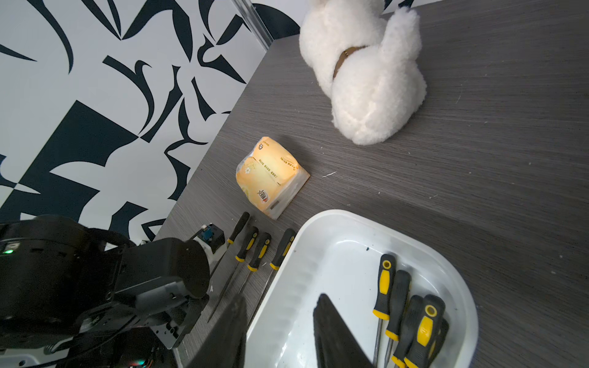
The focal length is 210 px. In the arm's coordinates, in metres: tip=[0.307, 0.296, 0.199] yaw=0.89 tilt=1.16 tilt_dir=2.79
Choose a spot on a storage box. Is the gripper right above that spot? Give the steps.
Storage box: pixel (344, 242)
Going straight down, the gripper lands at: (284, 303)
Error right in the image ≈ -0.025 m (measured parallel to the ground, though from here the point appears right of the landing spot)
Error up in the image ≈ 0.080 m
Image right, in the arm's axes = (cos(yaw), sin(yaw)) = (cos(0.89), sin(0.89)) = (0.629, 0.777)
Image up, in the arm's axes = (-sin(yaw), cos(yaw)) = (-0.777, 0.629)
Move = error right × image right + error up × image up = -0.025 × (0.629, 0.777) + 0.080 × (-0.777, 0.629) = (-0.078, 0.031) m
Target = tip + move = (0.307, 0.296) + (-0.078, 0.031) = (0.229, 0.327) m
Distance to move = √((-0.078)² + 0.031²) = 0.084 m
Lined up (within 0.02 m)? 0.084 ≥ 0.02, so no
